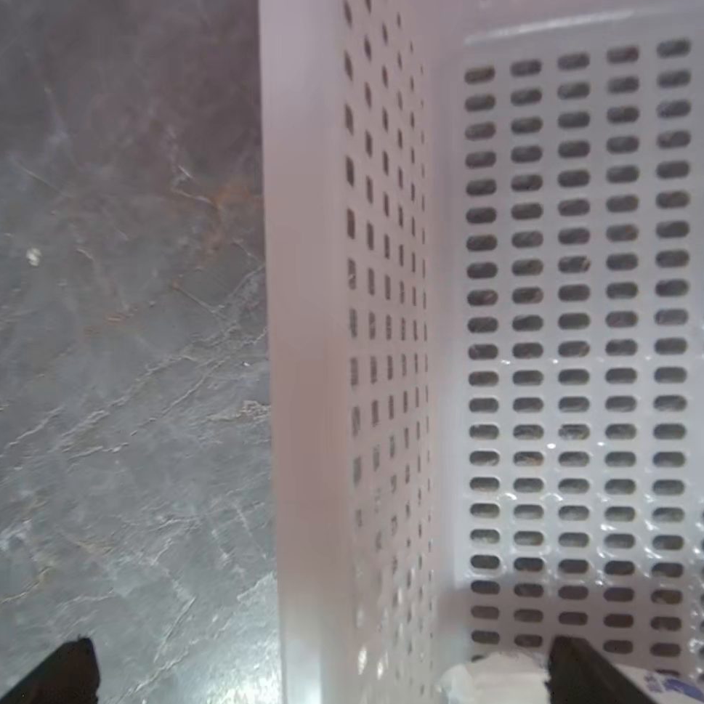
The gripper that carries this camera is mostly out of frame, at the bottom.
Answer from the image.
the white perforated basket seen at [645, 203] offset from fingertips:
Right by 11.6 cm, then up by 6.6 cm, then forward by 12.1 cm.
